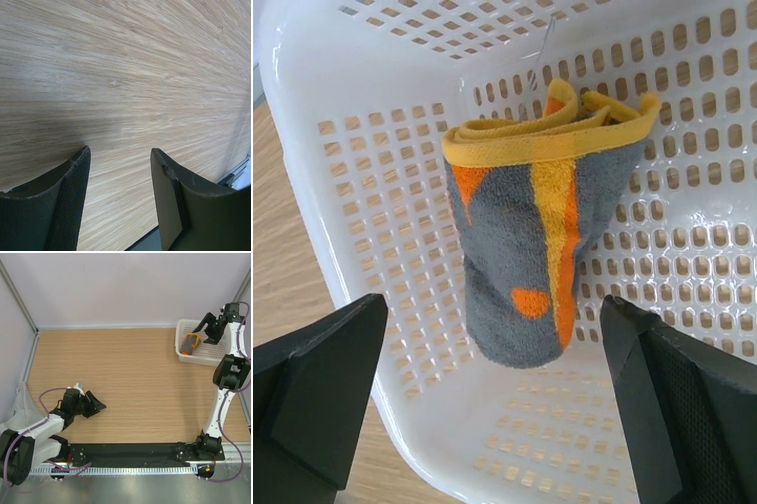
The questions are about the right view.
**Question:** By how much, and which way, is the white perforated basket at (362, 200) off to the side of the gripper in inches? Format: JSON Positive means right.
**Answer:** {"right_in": -2.8}

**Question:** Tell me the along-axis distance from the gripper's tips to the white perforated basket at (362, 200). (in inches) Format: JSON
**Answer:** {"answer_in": 3.2}

